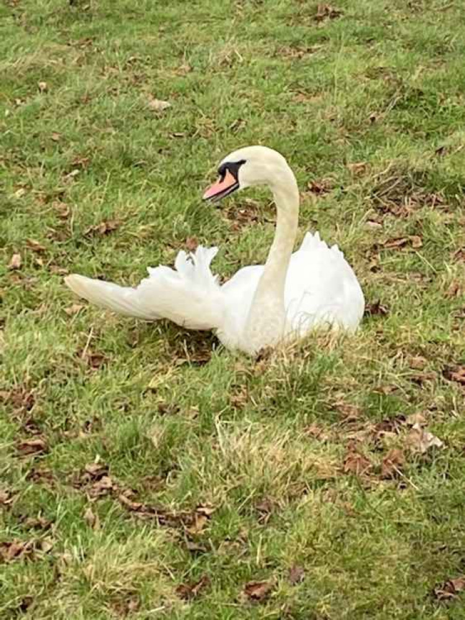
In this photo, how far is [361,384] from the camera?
1037 centimetres

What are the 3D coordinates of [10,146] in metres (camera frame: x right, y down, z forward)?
(-1.57, -1.15, 16.33)

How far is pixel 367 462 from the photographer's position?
9415 mm

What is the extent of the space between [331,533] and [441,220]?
604cm

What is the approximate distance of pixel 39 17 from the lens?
21.6m

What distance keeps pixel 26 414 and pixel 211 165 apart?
20.0 feet

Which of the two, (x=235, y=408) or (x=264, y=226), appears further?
(x=264, y=226)

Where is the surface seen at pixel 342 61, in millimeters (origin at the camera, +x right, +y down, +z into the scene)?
(916, -2065, 19211)

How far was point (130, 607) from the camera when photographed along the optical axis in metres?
7.89

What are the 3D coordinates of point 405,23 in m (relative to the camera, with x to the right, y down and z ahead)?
(1.56, -2.59, 20.83)

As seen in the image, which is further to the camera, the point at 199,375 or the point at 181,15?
the point at 181,15

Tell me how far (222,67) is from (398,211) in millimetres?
4745

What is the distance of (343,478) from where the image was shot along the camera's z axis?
9195mm

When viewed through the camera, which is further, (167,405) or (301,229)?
(301,229)

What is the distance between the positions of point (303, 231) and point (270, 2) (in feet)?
27.6

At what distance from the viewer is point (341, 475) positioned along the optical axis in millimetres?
9233

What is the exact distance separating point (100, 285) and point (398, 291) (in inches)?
84.2

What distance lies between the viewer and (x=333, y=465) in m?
9.31

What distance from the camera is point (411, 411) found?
10.1 meters

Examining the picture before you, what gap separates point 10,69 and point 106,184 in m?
3.83

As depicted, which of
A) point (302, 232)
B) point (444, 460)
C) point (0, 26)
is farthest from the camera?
point (0, 26)

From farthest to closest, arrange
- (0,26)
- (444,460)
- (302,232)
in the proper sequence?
(0,26) > (302,232) > (444,460)

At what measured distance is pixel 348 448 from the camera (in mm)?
9583
